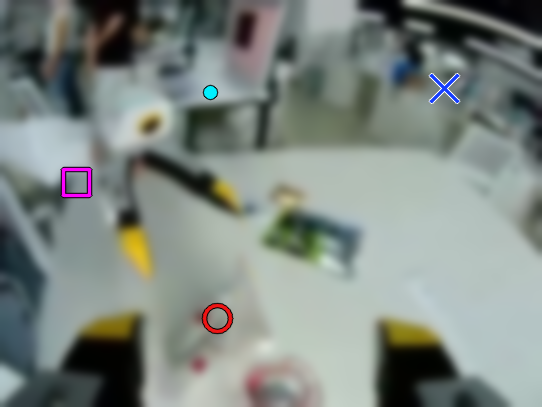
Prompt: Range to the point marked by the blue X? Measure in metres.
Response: 2.579

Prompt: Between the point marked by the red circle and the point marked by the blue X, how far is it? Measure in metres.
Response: 3.575

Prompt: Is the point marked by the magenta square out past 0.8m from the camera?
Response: no

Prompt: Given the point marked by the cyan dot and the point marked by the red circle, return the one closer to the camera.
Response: point marked by the red circle

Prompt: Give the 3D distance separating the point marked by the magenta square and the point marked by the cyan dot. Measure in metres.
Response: 0.389

